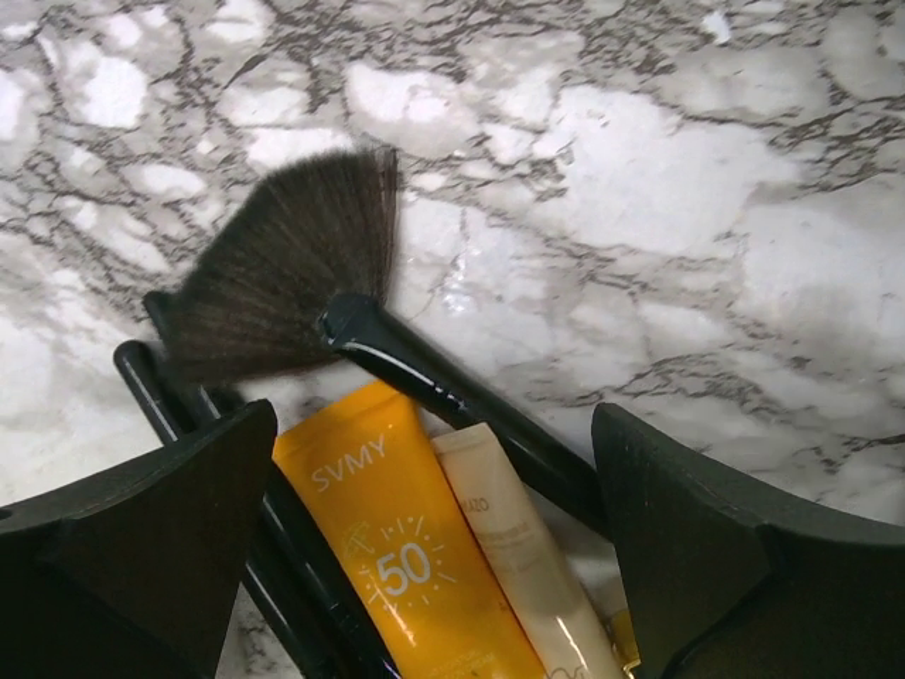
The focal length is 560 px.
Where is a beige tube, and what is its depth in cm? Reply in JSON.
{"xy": [547, 600], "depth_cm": 13.9}
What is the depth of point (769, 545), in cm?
6.6
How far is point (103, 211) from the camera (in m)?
0.168
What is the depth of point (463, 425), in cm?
14.6
